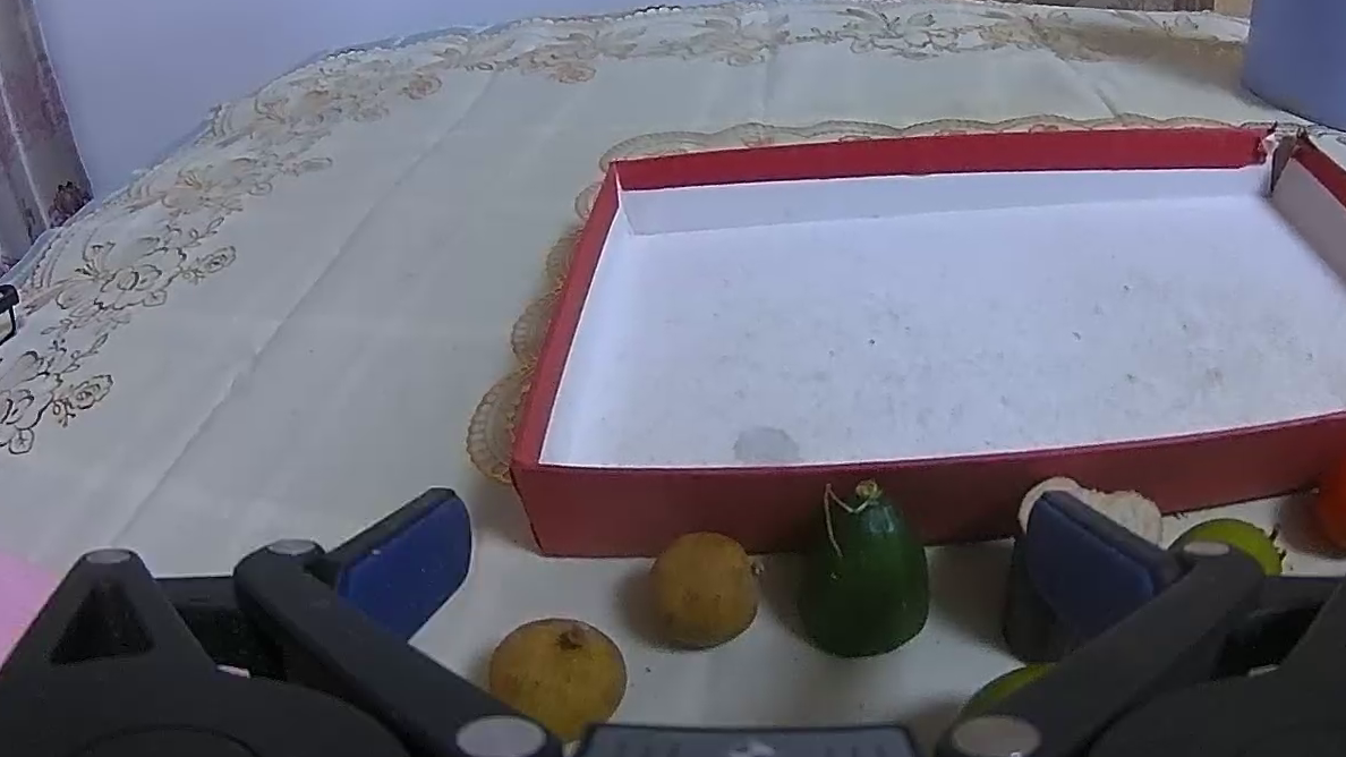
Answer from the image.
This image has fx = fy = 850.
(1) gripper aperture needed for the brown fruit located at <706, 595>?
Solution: 0.023 m
